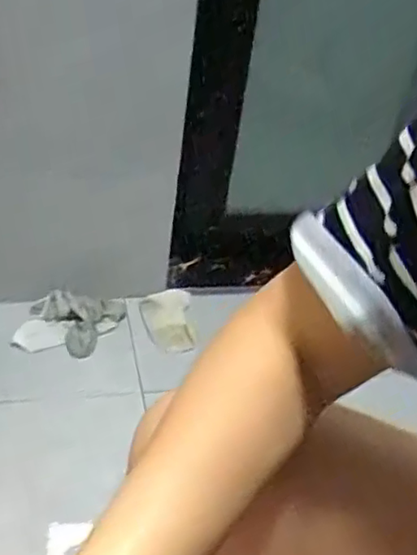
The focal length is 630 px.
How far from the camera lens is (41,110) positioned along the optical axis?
3.637 feet

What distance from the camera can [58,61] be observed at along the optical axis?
1050 millimetres

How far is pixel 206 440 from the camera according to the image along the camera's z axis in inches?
12.23

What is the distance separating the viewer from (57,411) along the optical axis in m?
0.971

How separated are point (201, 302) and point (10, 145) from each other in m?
0.451

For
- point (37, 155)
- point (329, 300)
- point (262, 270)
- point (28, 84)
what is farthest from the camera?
point (262, 270)

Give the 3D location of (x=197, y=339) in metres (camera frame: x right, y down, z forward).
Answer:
(-0.021, 0.112, 1.116)

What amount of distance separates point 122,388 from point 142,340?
10.8 cm

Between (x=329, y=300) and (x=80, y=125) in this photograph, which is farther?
(x=80, y=125)

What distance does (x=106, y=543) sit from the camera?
28.7 centimetres

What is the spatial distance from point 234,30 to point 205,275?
503 mm

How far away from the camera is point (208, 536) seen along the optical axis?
29.6cm

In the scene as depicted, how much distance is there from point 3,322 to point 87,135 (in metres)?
0.405

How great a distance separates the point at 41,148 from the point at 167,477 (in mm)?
974

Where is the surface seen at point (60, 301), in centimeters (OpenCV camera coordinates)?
(-27.2, 4.4, 113.7)

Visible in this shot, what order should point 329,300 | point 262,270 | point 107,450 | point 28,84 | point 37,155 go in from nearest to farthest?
point 329,300
point 107,450
point 28,84
point 37,155
point 262,270

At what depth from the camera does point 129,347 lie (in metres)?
1.084

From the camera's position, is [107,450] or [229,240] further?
[229,240]

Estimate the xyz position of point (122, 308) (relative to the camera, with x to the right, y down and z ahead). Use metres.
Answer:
(-0.161, 0.059, 1.158)

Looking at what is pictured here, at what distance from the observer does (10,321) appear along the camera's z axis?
3.607 feet

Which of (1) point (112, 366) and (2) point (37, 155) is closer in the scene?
(1) point (112, 366)

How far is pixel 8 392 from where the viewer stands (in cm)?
98.0

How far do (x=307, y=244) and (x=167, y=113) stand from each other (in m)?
1.096
